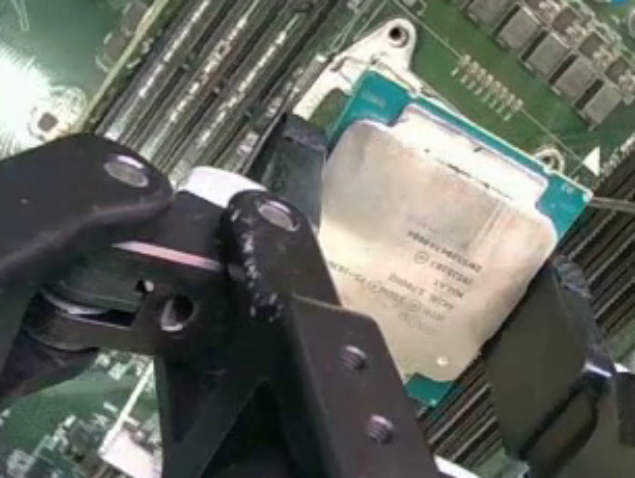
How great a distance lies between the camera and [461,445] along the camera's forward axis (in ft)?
0.867

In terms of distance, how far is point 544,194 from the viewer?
5.58 inches

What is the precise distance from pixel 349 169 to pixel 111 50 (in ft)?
0.365

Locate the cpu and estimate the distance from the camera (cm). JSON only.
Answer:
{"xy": [443, 252], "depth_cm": 14.1}

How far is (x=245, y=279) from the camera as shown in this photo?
101 millimetres

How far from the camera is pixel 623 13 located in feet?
0.714

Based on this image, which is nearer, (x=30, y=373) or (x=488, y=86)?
(x=30, y=373)

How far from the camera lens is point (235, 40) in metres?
0.221

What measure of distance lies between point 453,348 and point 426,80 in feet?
0.323

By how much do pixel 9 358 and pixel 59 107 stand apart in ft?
0.479

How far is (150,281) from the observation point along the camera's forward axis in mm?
106

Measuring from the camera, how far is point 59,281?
101 millimetres

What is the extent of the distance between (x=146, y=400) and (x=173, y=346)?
0.163m

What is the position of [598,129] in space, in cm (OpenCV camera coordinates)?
(7.9, -3.1, 22.9)

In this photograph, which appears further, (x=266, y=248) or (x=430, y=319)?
(x=430, y=319)

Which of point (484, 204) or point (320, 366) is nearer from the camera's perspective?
point (320, 366)

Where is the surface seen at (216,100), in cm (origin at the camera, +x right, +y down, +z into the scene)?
(-2.7, -3.7, 22.5)

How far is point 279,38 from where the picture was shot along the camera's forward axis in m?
0.221
